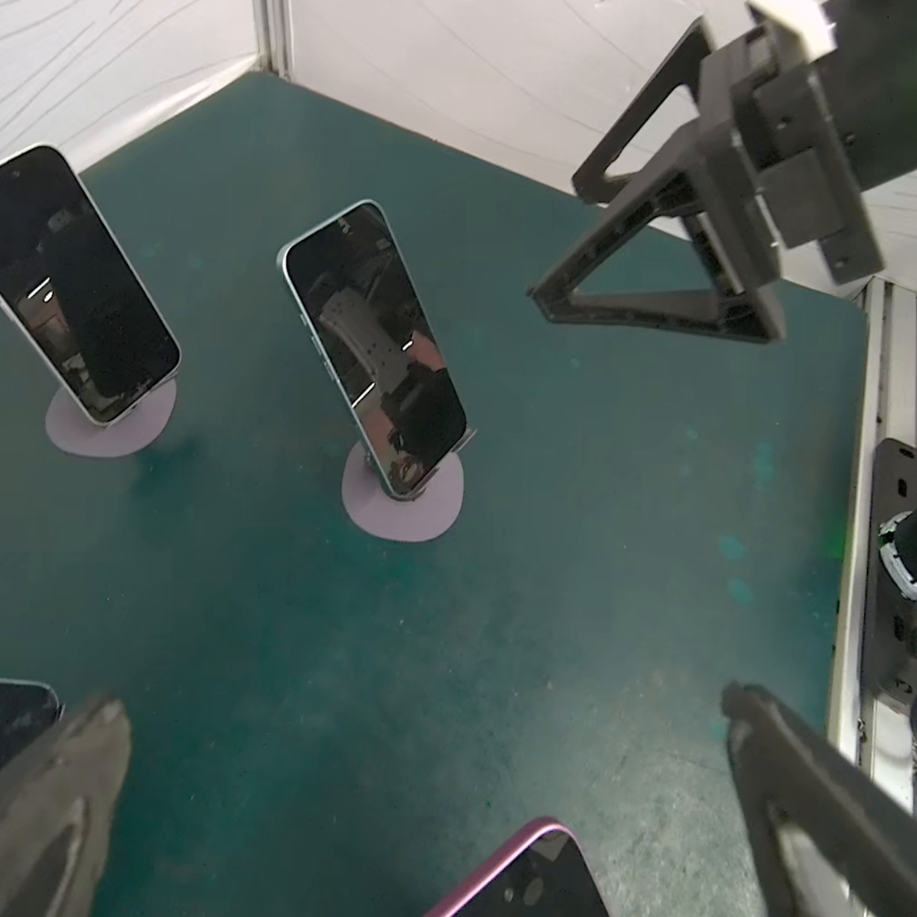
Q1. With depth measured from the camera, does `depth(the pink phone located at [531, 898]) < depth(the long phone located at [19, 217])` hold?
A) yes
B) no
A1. A

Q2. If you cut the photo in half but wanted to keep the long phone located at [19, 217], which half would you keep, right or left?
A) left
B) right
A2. A

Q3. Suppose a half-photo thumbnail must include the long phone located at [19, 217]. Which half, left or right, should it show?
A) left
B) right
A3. A

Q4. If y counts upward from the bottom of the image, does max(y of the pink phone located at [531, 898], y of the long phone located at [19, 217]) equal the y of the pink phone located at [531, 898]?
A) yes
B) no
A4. B

